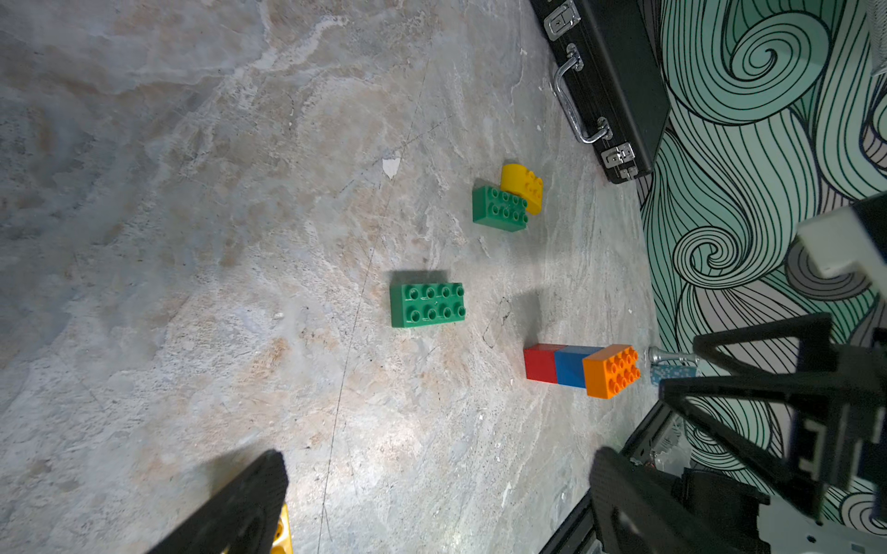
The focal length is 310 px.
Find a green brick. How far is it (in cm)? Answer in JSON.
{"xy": [423, 304], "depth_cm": 25.2}
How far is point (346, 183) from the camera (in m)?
0.24
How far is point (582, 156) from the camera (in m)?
0.49
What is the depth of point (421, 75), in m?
0.29
